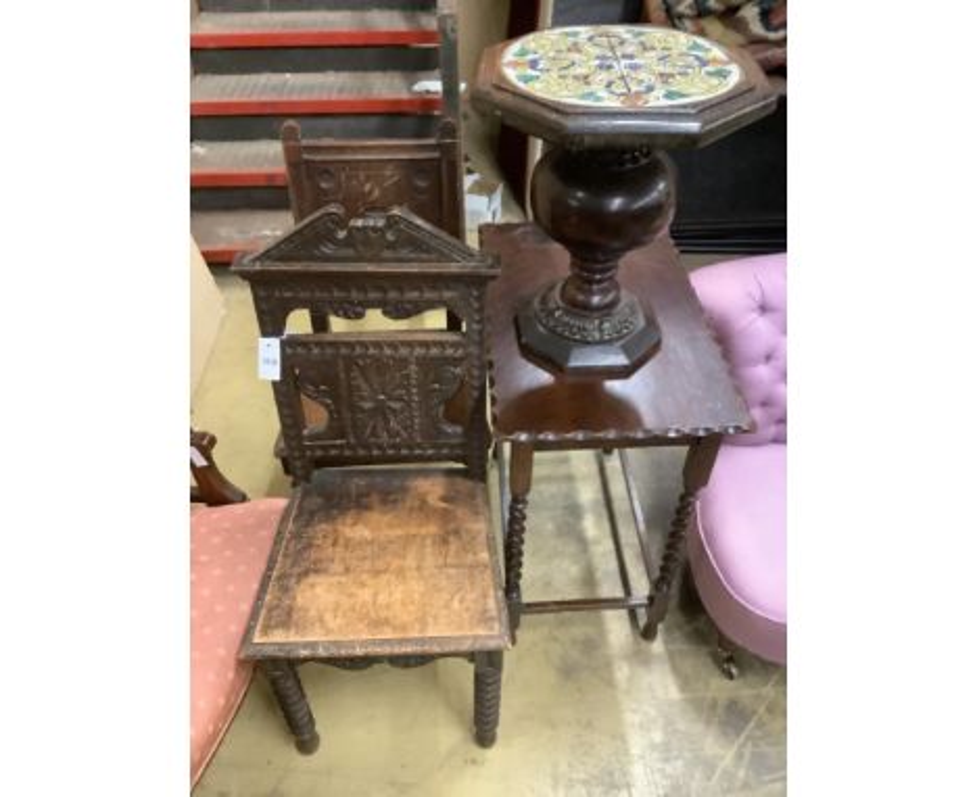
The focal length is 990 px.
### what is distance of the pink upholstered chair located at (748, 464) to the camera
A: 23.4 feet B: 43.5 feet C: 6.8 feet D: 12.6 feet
C

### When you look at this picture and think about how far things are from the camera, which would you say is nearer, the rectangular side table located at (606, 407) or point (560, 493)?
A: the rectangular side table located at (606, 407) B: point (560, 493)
A

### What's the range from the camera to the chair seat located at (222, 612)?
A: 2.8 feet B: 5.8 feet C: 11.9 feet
B

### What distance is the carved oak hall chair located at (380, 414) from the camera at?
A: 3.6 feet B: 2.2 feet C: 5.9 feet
C

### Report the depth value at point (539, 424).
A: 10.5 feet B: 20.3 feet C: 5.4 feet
C

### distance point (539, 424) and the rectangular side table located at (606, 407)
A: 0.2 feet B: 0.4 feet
B

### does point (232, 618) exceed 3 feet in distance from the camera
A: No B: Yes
B

